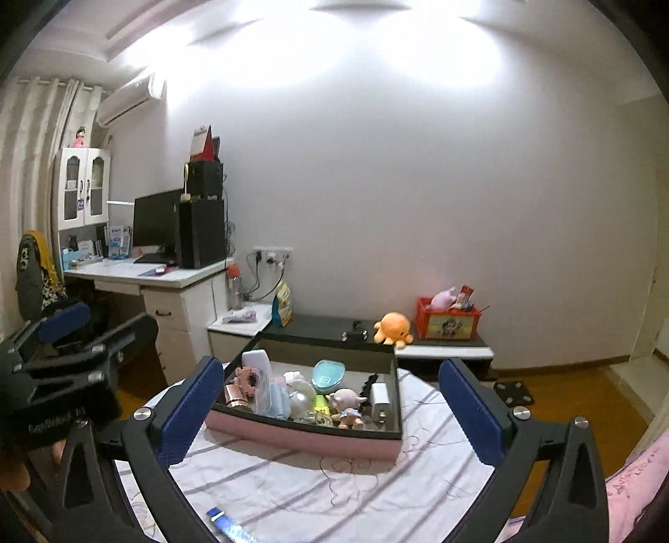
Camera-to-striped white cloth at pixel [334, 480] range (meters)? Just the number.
0.248
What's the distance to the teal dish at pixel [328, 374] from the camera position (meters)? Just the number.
0.416
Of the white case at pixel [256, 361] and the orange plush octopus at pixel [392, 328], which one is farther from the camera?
orange plush octopus
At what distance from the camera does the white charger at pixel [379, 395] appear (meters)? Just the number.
0.354
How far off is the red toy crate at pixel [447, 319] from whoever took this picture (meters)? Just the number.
1.193
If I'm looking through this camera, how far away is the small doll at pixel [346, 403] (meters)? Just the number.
0.348
